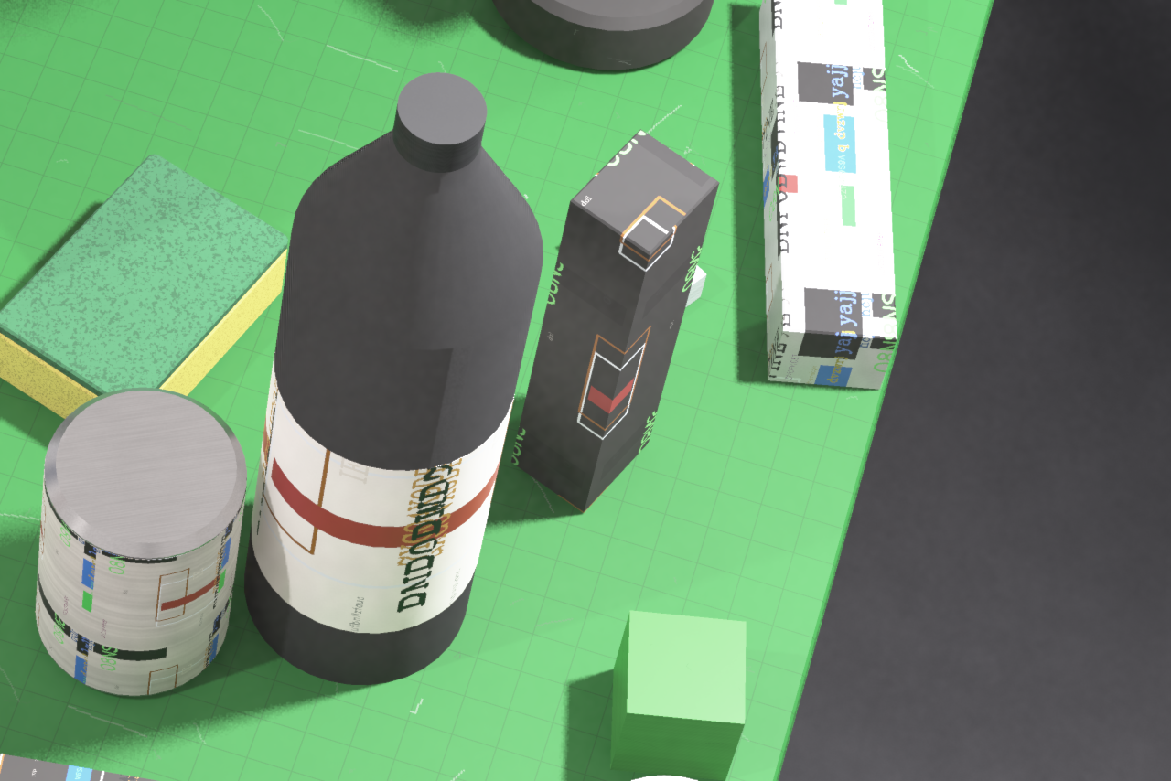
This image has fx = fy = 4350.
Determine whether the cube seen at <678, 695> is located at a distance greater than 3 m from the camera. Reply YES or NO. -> NO
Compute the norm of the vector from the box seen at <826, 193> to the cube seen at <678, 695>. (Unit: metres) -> 0.25 m
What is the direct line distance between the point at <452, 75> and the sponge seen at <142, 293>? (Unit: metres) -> 0.30 m
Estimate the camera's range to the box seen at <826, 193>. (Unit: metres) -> 1.79 m
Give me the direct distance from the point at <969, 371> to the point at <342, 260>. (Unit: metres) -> 1.40 m
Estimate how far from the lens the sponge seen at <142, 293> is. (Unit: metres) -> 1.72 m
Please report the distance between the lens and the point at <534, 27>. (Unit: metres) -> 1.85 m
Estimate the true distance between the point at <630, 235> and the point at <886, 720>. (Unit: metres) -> 1.14 m
